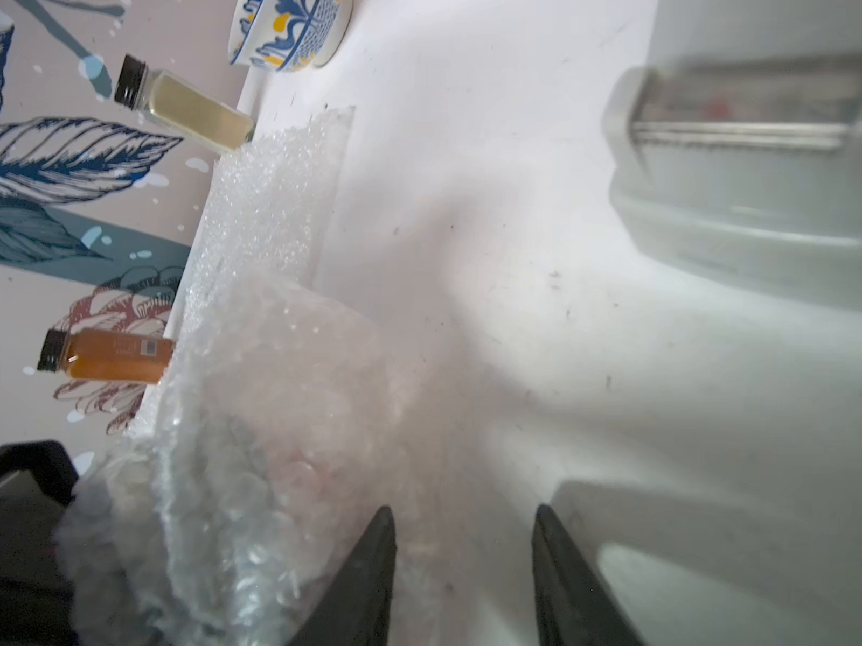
1. Determine if the bowl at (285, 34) is positioned left of the end effector. Yes or no?
yes
2. Which one, up or down in the camera frame, makes the tool point straight at the bowl?
up
3. How deep is the bowl relative to the fingertips, in the gripper's pointing direction?
about 22.3 cm
